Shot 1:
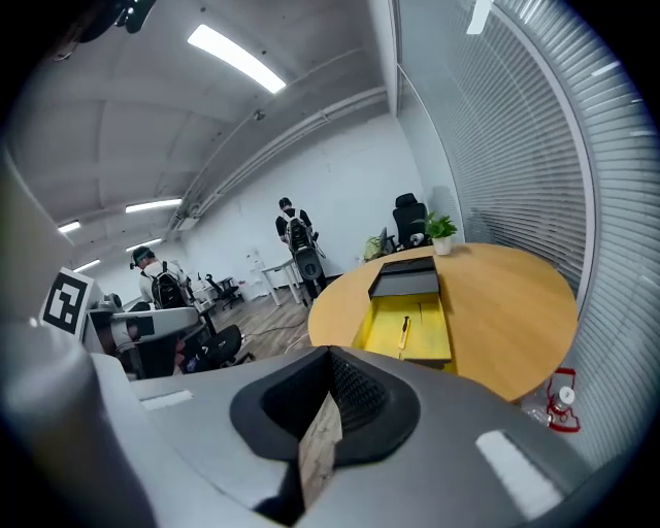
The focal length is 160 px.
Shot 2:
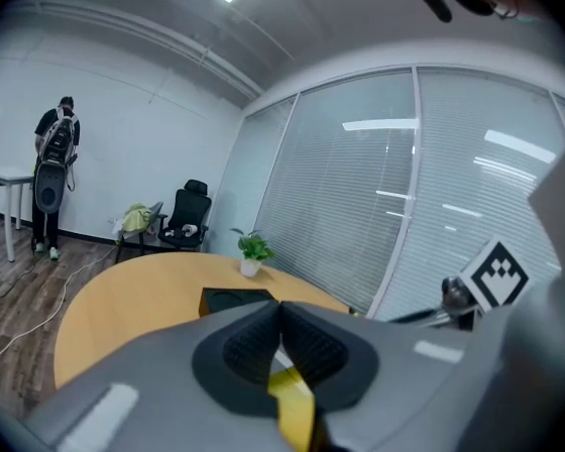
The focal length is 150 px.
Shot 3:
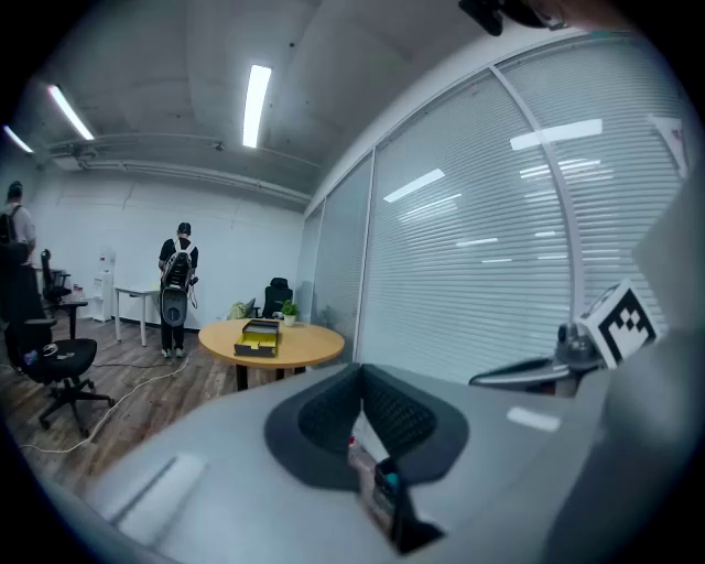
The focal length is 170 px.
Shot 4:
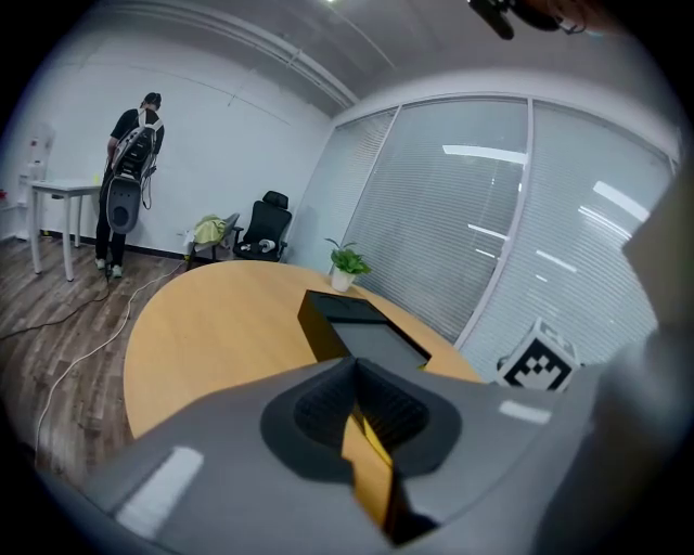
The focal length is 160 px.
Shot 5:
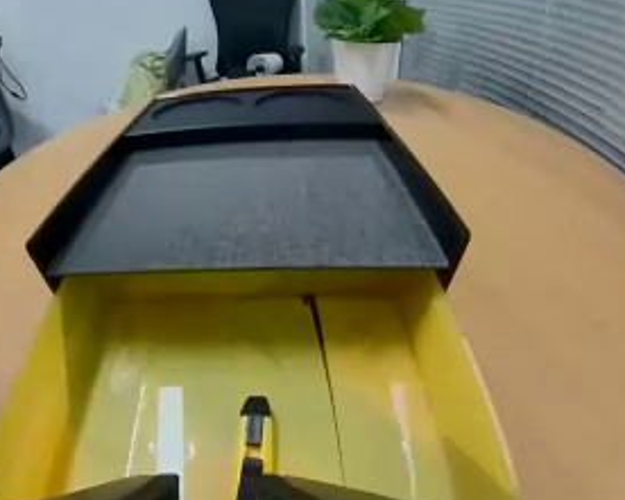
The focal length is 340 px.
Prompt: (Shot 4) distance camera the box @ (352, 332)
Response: roughly 0.32 metres

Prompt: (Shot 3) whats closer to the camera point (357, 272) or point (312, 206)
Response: point (357, 272)

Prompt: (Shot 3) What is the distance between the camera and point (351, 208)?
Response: roughly 1.48 metres

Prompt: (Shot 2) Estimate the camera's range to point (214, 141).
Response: roughly 2.02 metres

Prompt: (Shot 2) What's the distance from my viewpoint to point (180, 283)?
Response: roughly 0.44 metres

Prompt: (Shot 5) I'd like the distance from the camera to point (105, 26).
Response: roughly 1.72 metres

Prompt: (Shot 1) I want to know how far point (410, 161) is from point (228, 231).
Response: roughly 4.51 metres

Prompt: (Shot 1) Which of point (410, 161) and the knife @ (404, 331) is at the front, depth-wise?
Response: the knife @ (404, 331)

